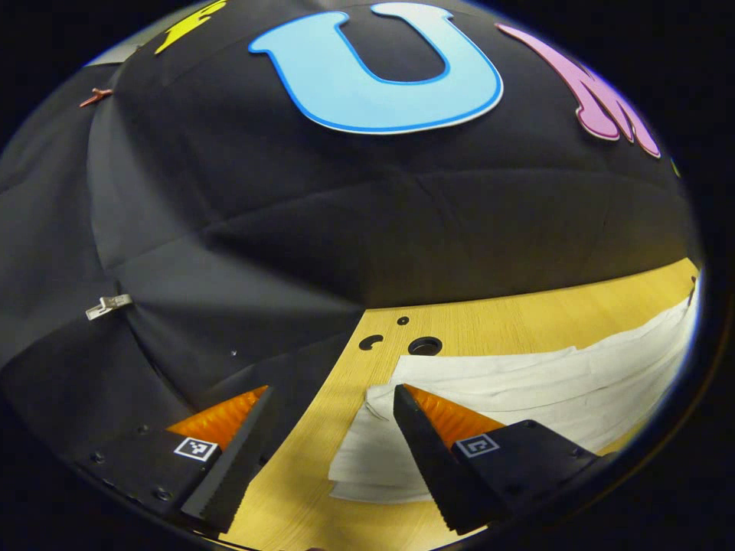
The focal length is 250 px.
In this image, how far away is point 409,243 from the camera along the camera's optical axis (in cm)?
36.9

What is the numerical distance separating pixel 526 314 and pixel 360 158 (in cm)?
38.6

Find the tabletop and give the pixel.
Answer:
[295,512]

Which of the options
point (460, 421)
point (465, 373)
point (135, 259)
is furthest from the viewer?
point (135, 259)

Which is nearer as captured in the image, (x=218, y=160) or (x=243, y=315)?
(x=218, y=160)

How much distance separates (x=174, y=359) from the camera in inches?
14.71

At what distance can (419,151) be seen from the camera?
0.27m

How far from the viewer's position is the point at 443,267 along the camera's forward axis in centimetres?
38.9

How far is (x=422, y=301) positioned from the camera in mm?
456

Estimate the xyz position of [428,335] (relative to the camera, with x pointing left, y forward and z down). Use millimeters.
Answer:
(-103, 386, 111)

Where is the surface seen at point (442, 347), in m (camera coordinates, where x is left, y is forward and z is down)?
(-0.117, 0.350, 0.122)

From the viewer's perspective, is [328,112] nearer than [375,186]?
Yes

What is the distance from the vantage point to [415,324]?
0.43 m

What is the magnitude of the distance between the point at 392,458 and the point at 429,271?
31.5cm

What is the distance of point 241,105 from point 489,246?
1.484 feet

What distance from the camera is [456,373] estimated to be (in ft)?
0.95

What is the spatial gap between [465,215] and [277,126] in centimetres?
30.2

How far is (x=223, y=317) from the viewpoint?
429mm
